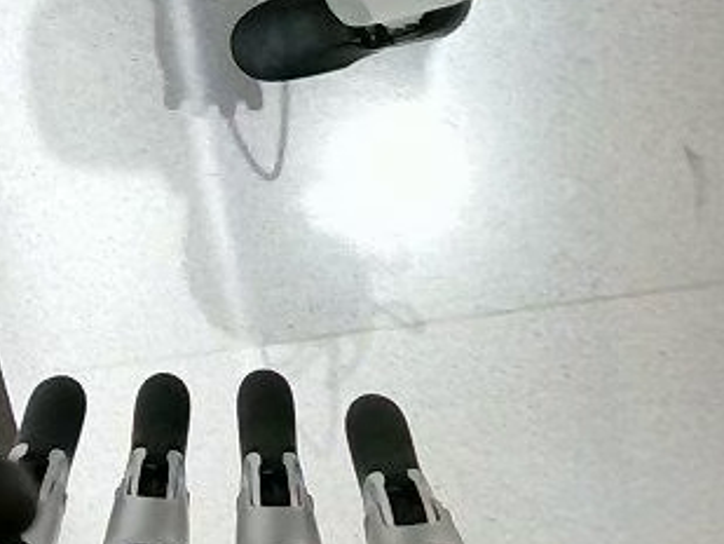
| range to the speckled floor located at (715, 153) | 61 cm |
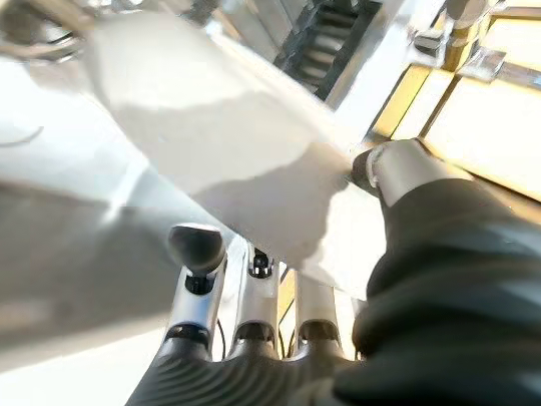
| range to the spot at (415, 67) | 40 cm |
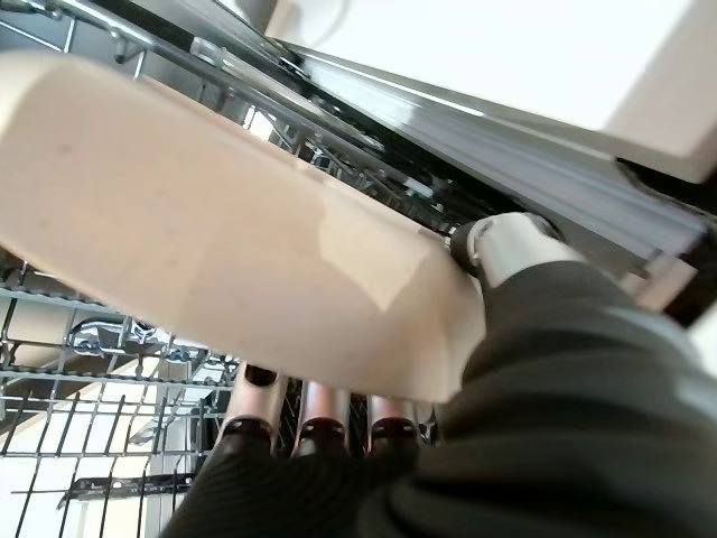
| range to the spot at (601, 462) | 4 cm |
